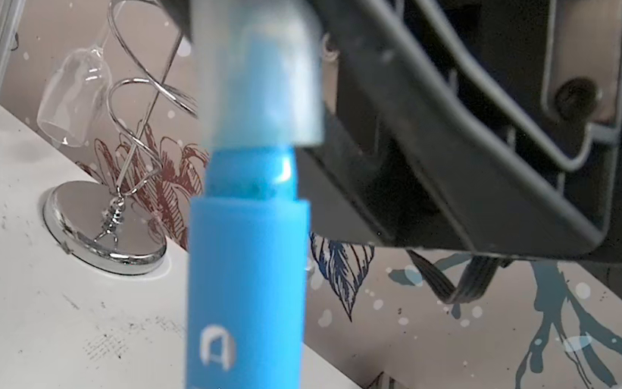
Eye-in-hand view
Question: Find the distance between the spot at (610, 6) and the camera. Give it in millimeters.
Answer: ~101 millimeters

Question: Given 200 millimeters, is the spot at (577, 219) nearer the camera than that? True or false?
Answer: true

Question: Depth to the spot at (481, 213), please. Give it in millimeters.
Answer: ~94 millimeters

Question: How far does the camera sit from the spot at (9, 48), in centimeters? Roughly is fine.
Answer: ~74 centimeters

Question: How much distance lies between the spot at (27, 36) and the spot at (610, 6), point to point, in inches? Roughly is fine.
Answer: ~32 inches

